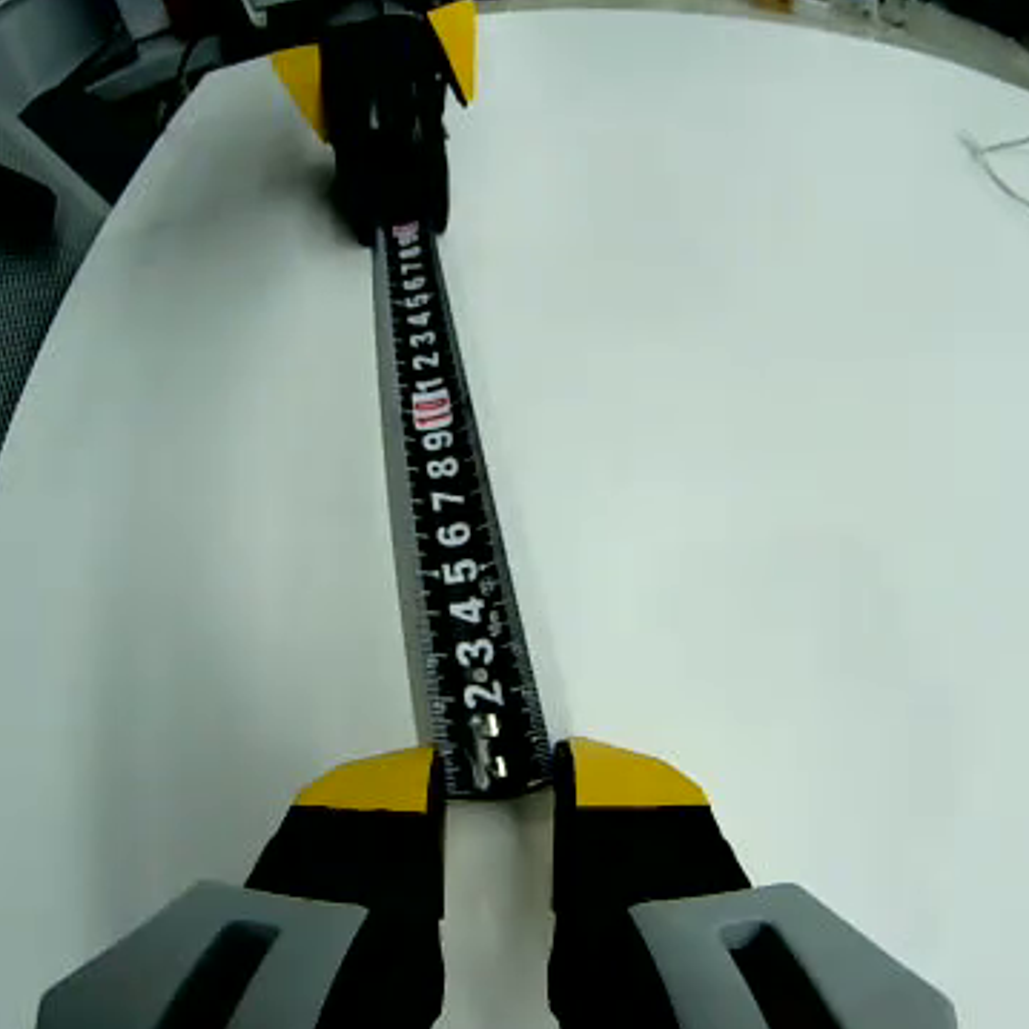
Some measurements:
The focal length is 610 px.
[request] Check whether the width of the black tape measure is under 5cm. (yes/no)
[reply] Yes.
[request] Give the depth of the black tape measure relative to the camera. Measure in cm. Tell me briefly.
[reply] Depth: 13.5cm.
